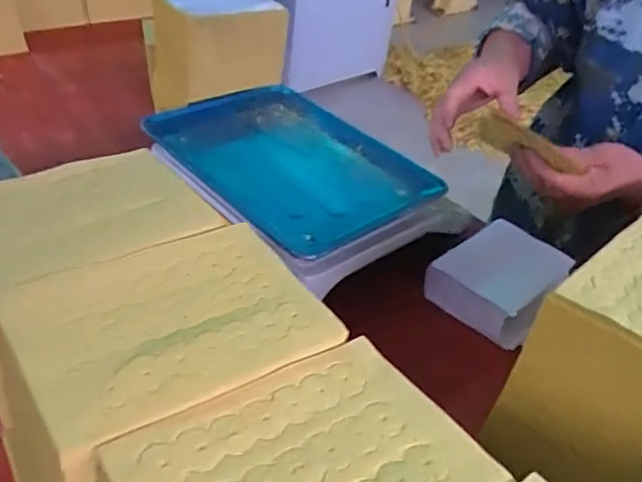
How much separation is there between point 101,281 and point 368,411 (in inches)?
6.72

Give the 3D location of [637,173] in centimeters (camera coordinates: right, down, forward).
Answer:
(34.6, -7.4, 63.1)

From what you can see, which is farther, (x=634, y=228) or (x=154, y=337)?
(x=634, y=228)

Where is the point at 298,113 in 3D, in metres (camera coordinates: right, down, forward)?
(-0.031, -0.174, 0.789)

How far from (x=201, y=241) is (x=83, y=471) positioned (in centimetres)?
15.7

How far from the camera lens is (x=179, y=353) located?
0.300 m

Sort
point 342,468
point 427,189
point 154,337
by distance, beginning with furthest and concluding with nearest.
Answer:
point 427,189 → point 154,337 → point 342,468

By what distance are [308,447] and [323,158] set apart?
49.5 centimetres

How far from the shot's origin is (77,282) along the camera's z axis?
1.095 feet

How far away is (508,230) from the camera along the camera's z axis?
0.715 metres

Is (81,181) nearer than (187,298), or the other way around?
(187,298)

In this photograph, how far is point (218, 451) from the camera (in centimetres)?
26.7

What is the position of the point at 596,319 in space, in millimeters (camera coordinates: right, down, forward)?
(175, 50, 367)

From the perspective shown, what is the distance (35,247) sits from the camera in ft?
1.145

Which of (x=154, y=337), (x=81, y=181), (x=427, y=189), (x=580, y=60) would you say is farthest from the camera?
(x=580, y=60)

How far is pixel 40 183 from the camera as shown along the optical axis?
401 mm

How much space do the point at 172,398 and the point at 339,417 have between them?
0.085 metres

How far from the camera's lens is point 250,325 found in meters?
0.326

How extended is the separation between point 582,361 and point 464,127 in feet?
8.110

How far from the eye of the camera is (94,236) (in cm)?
36.5

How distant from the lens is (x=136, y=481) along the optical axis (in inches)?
9.63

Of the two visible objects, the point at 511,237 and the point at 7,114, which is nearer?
the point at 511,237

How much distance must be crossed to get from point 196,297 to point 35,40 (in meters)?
0.972
